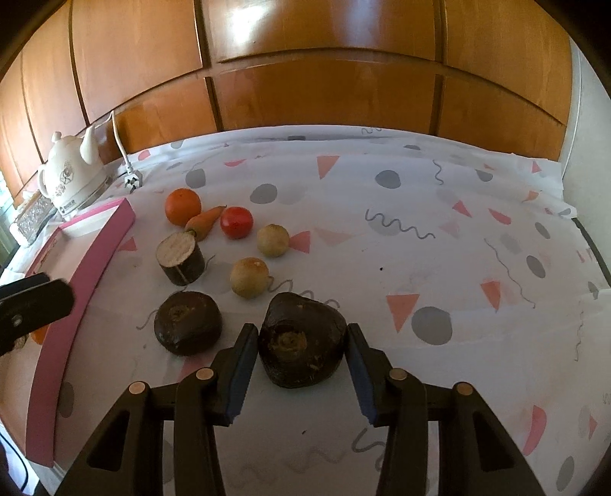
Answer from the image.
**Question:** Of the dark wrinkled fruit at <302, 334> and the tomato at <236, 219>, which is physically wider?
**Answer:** dark wrinkled fruit

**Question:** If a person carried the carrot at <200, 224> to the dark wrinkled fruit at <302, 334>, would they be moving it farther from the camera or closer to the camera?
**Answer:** closer

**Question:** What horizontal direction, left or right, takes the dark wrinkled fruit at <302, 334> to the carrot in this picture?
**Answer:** left

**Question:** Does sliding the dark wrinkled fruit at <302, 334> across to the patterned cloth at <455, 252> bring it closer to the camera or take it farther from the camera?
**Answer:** farther

